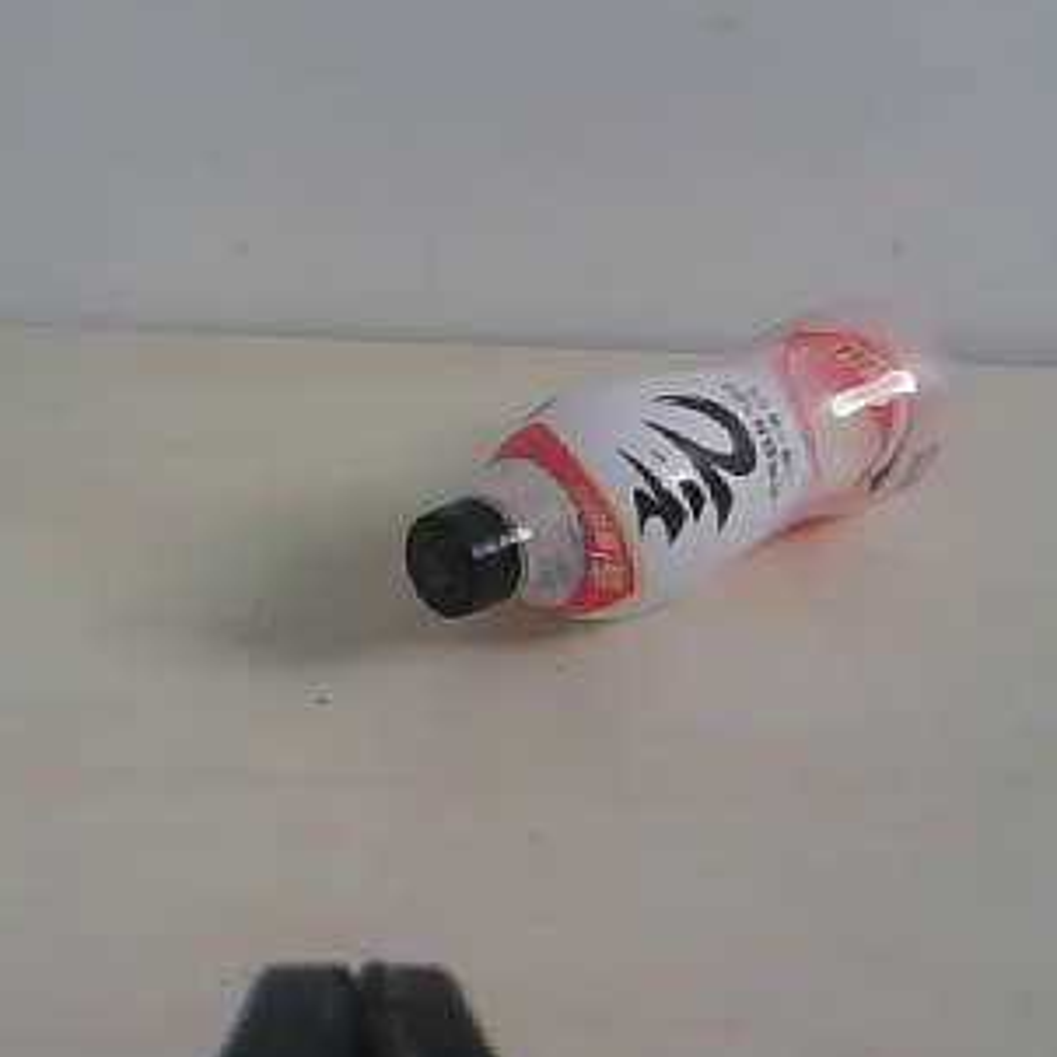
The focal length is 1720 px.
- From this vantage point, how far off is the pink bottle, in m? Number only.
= 0.473
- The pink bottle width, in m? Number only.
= 0.058
